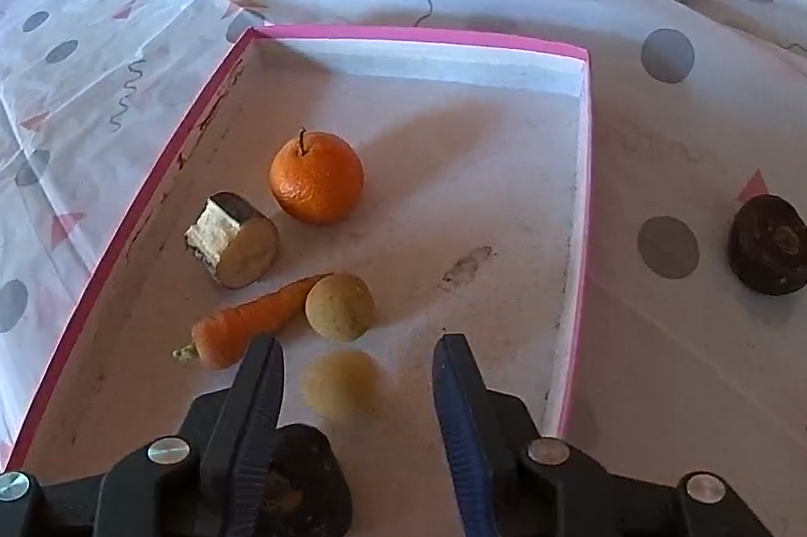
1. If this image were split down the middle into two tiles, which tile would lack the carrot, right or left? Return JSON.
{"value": "right"}
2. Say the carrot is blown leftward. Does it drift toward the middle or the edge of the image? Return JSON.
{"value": "the edge"}
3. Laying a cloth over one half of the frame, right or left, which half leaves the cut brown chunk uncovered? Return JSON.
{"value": "right"}
